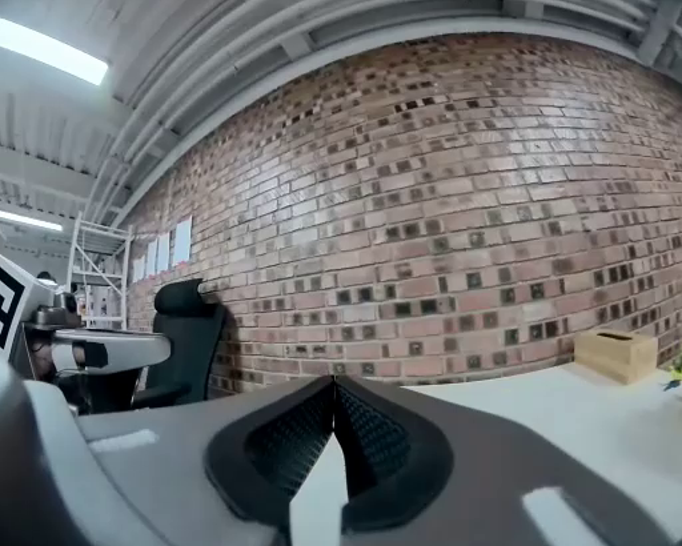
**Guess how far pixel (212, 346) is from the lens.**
roughly 688 millimetres

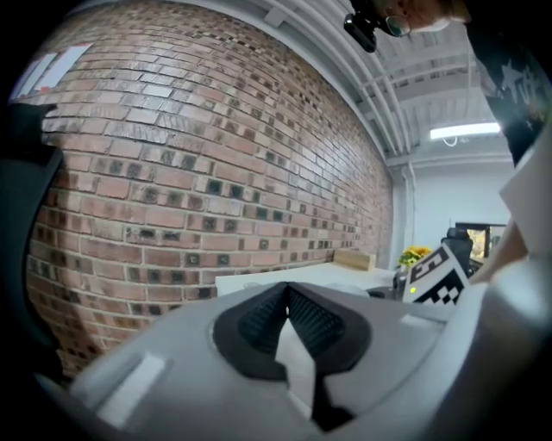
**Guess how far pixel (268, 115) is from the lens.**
roughly 485 millimetres

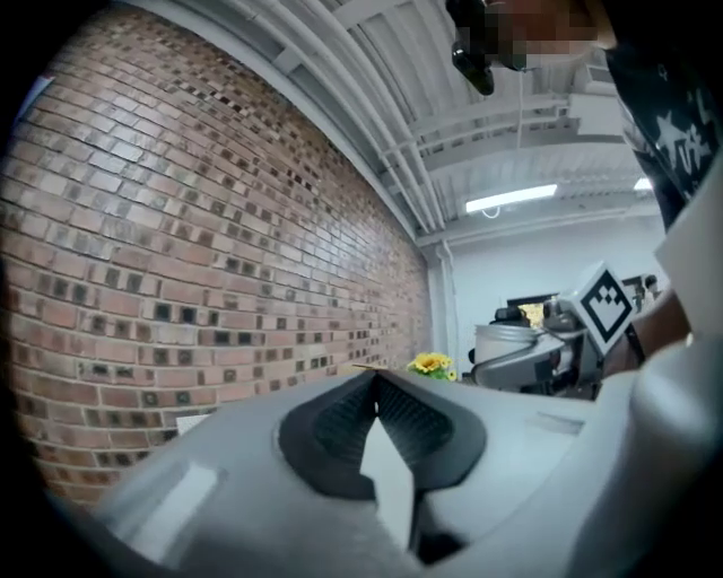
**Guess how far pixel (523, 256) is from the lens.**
roughly 2266 millimetres

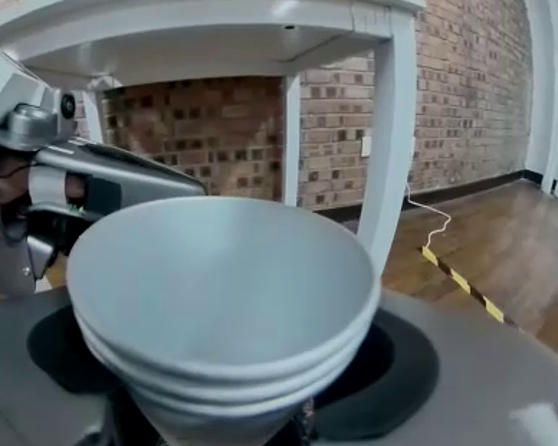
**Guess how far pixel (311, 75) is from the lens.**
roughly 714 millimetres

